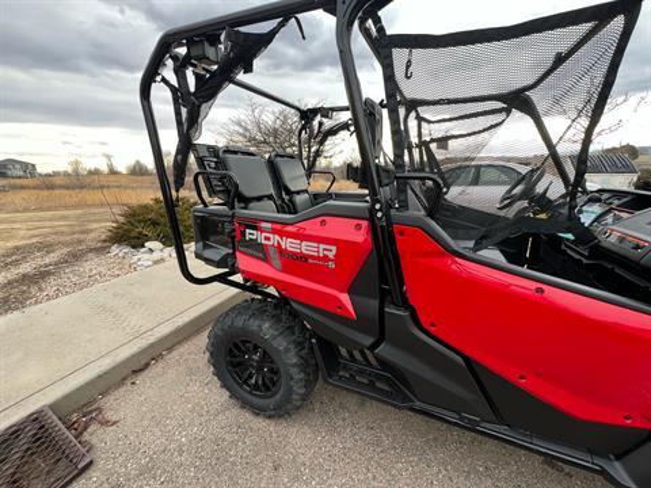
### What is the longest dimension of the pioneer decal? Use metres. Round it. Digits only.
0.5

